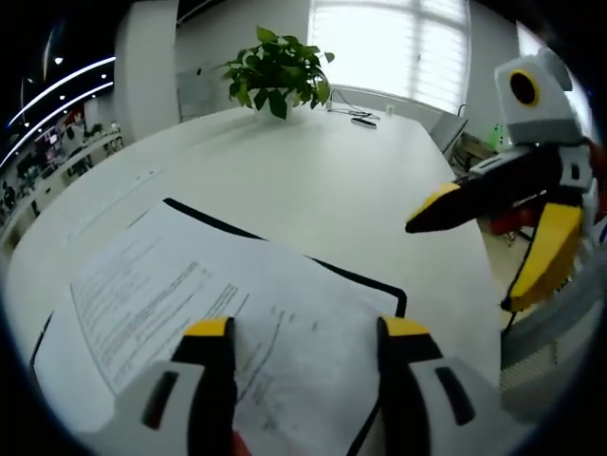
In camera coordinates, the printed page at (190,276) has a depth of 5.6 in.
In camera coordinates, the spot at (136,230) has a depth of 7.0 in.
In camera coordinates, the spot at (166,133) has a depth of 24.9 in.
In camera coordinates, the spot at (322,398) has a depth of 3.2 in.
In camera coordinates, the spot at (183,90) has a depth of 87.6 in.
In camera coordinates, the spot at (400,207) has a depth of 9.9 in.
